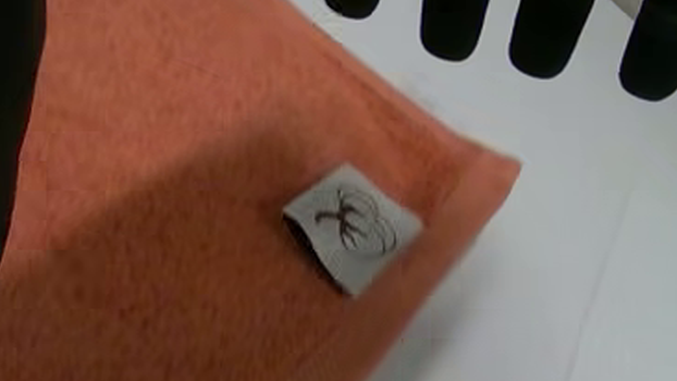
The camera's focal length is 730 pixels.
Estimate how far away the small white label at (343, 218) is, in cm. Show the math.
Actual size ≈ 3.5 cm
Edge pixels: (312, 187), (387, 261)
Size in the image = √((387 - 312)² + (261 - 187)²) = 105 px
Distance = focal length × actual size / size in the image = 730 × 3.5 / 105 = 24.3 cm
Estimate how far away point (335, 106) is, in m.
0.282
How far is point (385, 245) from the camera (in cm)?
25.1
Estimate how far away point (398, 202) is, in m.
0.268
